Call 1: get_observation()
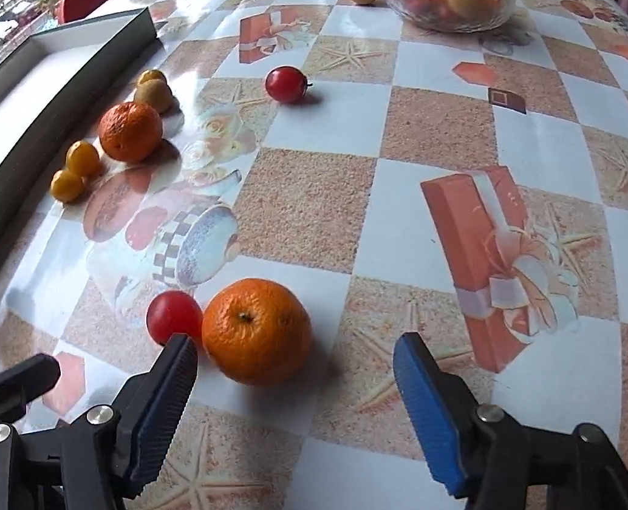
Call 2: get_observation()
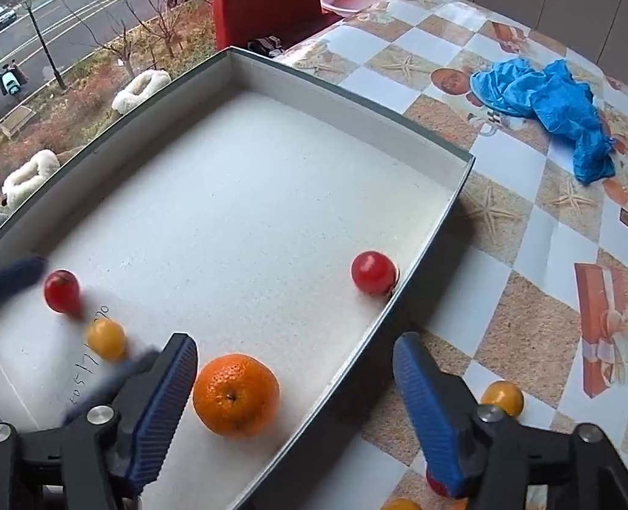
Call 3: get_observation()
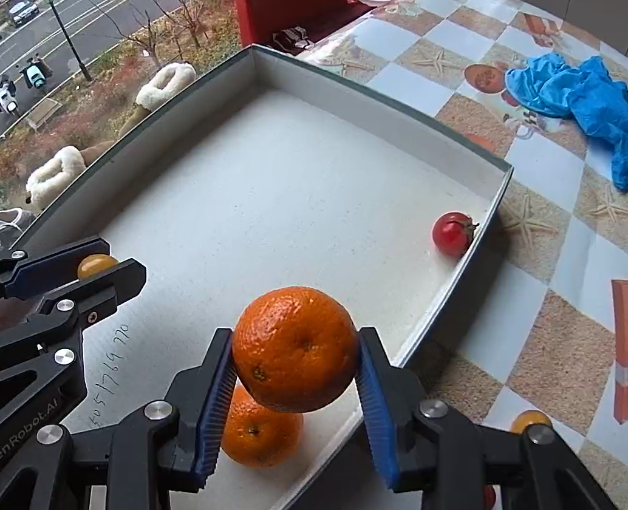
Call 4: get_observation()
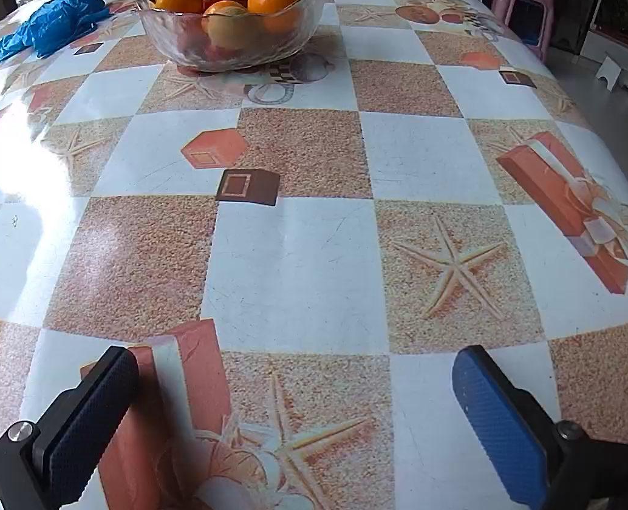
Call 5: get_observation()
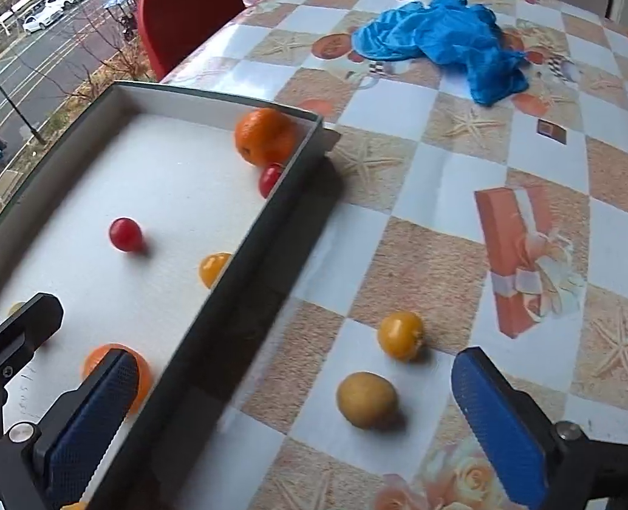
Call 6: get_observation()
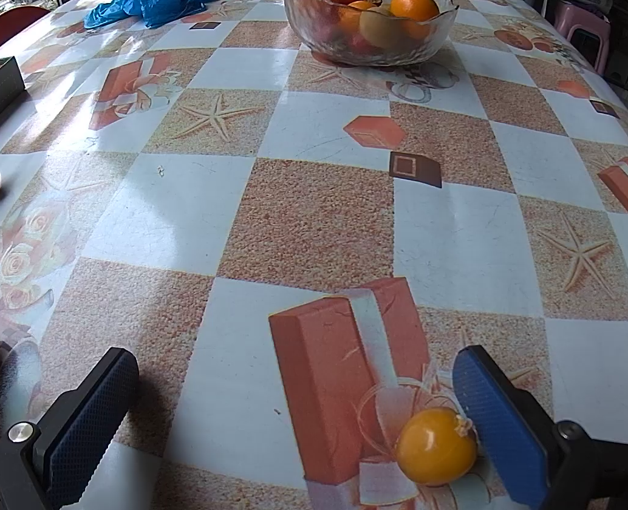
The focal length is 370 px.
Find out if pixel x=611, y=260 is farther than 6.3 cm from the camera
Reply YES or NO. YES
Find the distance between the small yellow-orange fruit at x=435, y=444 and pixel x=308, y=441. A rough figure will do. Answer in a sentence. A string stretched from the small yellow-orange fruit at x=435, y=444 to pixel x=308, y=441 would measure 4 cm.
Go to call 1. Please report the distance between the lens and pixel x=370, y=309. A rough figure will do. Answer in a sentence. Relative to the camera, pixel x=370, y=309 sits at a depth of 14 cm.
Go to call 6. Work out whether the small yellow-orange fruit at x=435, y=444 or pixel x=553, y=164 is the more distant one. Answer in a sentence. Of the small yellow-orange fruit at x=435, y=444 and pixel x=553, y=164, the one farther from the camera is pixel x=553, y=164.
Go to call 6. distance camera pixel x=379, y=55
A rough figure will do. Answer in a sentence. The depth of pixel x=379, y=55 is 21 cm.
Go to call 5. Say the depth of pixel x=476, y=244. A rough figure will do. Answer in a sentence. The distance between the camera and pixel x=476, y=244 comes out to 19 cm.
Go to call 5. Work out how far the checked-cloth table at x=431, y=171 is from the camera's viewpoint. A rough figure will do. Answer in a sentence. The camera is separated from the checked-cloth table at x=431, y=171 by 22 cm.
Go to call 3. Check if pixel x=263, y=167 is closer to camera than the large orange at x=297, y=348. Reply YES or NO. NO
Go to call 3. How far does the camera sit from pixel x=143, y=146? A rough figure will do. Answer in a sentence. The camera sees pixel x=143, y=146 at a depth of 22 cm.
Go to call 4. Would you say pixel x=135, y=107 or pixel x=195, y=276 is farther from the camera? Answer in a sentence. Checking pixel x=135, y=107 against pixel x=195, y=276, the farther from the camera turns out to be pixel x=135, y=107.
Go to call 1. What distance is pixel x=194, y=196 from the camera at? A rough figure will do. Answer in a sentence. The depth at pixel x=194, y=196 is 18 cm.
